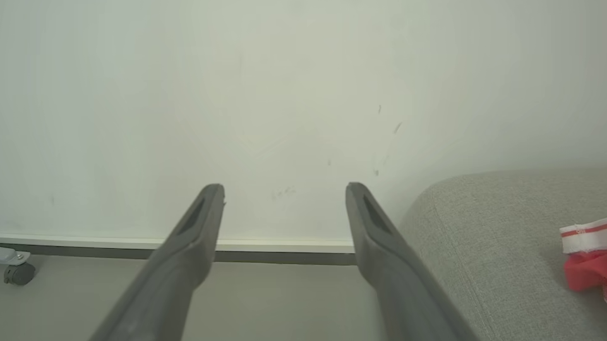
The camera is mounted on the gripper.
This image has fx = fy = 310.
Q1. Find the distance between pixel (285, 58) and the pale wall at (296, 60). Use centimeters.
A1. 1.9 centimetres.

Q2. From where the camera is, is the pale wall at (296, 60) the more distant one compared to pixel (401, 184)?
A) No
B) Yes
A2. A

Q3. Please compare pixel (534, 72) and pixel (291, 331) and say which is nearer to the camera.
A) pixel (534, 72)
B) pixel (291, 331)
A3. A

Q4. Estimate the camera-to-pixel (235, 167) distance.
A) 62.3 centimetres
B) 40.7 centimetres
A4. A

